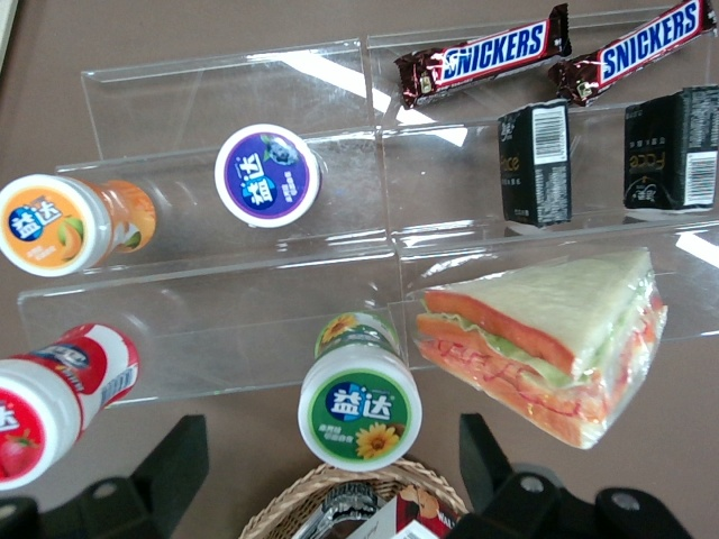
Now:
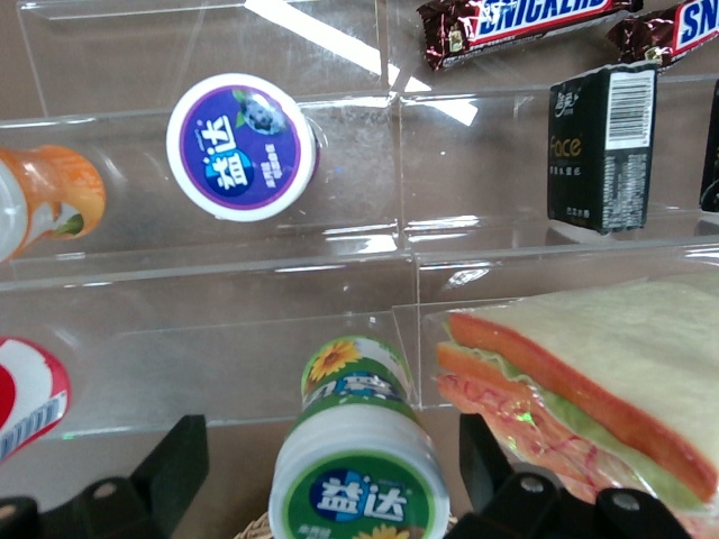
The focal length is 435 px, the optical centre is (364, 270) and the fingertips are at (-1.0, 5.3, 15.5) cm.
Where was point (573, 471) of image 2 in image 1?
[512, 389]
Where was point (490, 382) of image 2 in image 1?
[454, 336]
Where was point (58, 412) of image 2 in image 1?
[133, 378]
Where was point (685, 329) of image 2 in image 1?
[584, 286]
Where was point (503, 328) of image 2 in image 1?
[460, 294]
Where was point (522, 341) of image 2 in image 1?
[472, 301]
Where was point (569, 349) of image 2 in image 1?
[502, 302]
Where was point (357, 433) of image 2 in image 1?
[355, 359]
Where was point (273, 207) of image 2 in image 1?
[291, 216]
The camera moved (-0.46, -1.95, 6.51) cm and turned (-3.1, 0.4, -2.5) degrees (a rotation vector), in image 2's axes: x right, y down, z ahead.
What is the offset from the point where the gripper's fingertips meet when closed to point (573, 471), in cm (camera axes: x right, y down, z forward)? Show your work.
Match in image 1: (512, 389)
Lens distortion: small
Without the rotation = (512, 389) rotated by (3.1, -0.4, 2.5) degrees = (502, 370)
Parallax in y = 370 - 471 = -101 px
Pixels from centre = 370 - 270 = 100 px
Depth = (focal length · move down - pixels from centre · move ahead) / parallax = (435 · (-1.95) - 100 · 6.51) / (-101) = (-848.25 - 651) / (-101) = -1499.25 / (-101) = 14.8 cm
Right of the camera ≈ 7.3 cm
Down from the camera ≈ 7.0 cm
Offset = (right, down, depth) - fingertips = (7.3, 7.0, 14.8) - (-1.0, 5.3, 15.5) = (8.3, 1.7, -0.7) cm
Between the fingers? no
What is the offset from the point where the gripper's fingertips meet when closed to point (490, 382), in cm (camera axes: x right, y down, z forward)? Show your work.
Match in image 1: (454, 336)
Lens distortion: small
Without the rotation = (454, 336) rotated by (3.1, -0.4, 2.5) degrees = (448, 316)
Parallax in y = 316 - 382 = -66 px
Pixels from centre = 316 - 270 = 46 px
Depth = (focal length · move down - pixels from centre · move ahead) / parallax = (435 · (-1.95) - 46 · 6.51) / (-66) = (-848.25 - 299.46) / (-66) = -1147.71 / (-66) = 17.4 cm
Right of the camera = (x - centre x) · depth / focal length = (490 - 364) · 17.4 / 435 = 5.0 cm
Down from the camera = (y - centre y) · depth / focal length = (382 - 270) · 17.4 / 435 = 4.5 cm
Offset = (right, down, depth) - fingertips = (5.0, 4.5, 17.4) - (-1.0, 5.3, 15.5) = (6.0, -0.8, 1.9) cm
Between the fingers? no
